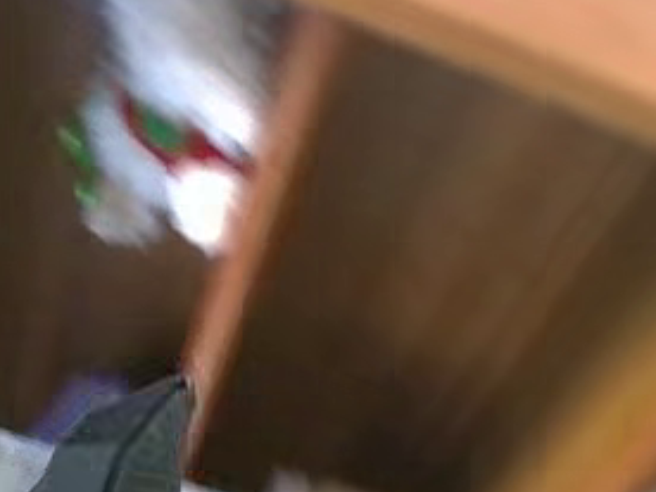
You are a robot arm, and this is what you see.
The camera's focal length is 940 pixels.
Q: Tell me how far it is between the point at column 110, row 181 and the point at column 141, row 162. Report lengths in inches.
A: 1.2
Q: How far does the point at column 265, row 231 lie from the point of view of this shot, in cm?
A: 33.3
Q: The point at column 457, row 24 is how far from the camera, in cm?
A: 23.0
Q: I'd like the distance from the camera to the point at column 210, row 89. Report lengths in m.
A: 0.453
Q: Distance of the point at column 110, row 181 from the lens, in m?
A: 0.511
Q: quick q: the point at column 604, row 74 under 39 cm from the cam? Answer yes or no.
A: Yes.
